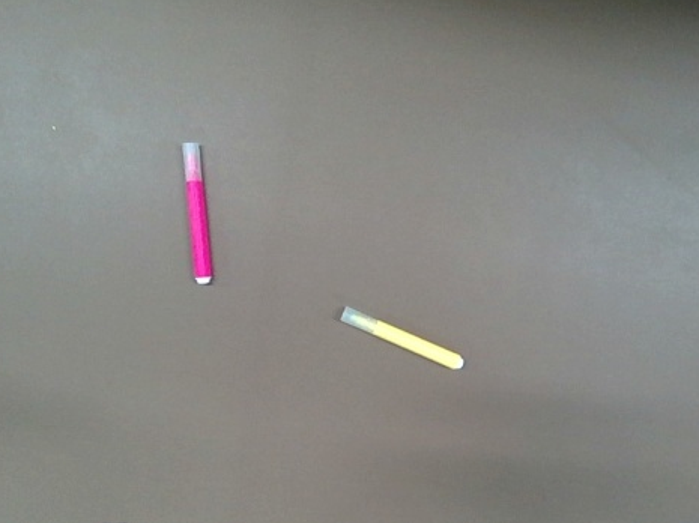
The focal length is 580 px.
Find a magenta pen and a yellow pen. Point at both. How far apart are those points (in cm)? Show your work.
Magenta pen: at (190, 149), depth ≈ 55.1 cm
Yellow pen: at (394, 335), depth ≈ 58.5 cm
Offset in the image plane ≈ 26.5 cm
Depth offset = 58.5 - 55.1 = 3.4 cm
Straight-line distance = √(offset in the image plane² + depth offset²) = √(26.5² + 3.4²) = 26.7 cm
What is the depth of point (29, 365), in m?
0.574
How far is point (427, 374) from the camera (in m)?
0.595
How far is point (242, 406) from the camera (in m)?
0.590
